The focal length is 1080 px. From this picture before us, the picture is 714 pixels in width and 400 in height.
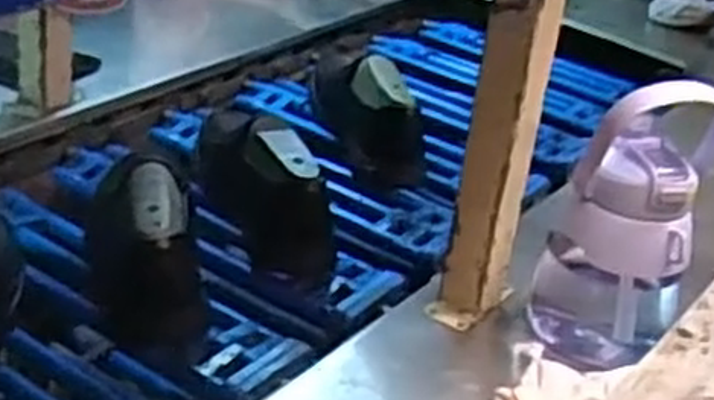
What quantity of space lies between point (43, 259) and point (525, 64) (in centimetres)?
45.5

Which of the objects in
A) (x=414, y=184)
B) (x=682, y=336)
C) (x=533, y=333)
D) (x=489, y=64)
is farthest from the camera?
(x=414, y=184)

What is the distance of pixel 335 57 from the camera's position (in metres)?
1.426

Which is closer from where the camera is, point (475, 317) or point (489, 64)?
point (489, 64)

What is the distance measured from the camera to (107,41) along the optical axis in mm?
1715

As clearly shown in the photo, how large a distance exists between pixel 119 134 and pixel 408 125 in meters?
0.325

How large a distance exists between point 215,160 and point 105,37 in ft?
2.435

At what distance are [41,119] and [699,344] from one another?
2.441 feet

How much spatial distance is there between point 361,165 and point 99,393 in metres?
0.429

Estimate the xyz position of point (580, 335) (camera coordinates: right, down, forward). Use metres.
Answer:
(0.180, 0.109, 0.865)

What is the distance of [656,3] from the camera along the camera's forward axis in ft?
5.464

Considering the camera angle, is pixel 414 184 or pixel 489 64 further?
pixel 414 184

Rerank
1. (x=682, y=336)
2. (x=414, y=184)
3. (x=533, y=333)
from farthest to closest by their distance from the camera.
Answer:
(x=414, y=184)
(x=533, y=333)
(x=682, y=336)

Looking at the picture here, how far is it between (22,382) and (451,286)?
0.338 m

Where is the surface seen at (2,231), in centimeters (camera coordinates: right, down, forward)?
(-29.4, 2.7, 88.5)

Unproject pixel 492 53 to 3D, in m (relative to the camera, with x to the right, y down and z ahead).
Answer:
(0.097, -0.105, 0.778)

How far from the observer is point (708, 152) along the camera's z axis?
31.58 inches

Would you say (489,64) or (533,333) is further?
(533,333)

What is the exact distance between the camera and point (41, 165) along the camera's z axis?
1121 mm

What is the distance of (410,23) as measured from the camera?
5.307 feet

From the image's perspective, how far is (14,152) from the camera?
3.588ft

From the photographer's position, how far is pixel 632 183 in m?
0.776

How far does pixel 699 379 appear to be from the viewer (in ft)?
1.880
